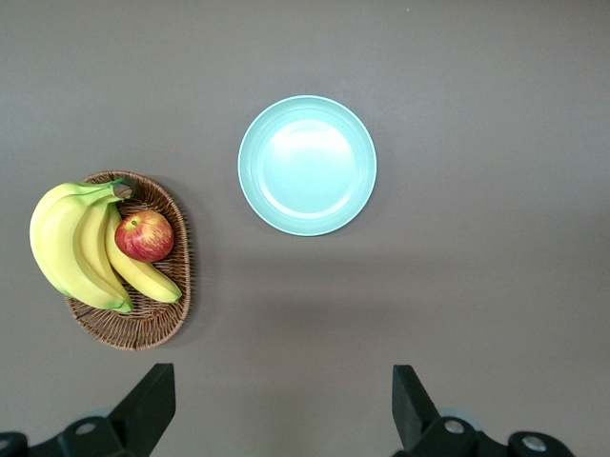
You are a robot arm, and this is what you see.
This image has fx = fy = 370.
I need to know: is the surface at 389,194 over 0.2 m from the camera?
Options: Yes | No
Yes
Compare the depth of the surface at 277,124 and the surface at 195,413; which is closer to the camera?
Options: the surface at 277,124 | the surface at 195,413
the surface at 277,124
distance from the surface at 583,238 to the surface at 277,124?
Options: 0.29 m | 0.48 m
0.48 m
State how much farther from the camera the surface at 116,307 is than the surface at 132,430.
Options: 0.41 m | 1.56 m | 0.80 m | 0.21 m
0.41 m
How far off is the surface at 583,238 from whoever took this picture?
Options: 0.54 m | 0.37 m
0.54 m
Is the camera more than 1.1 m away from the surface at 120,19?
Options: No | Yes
No
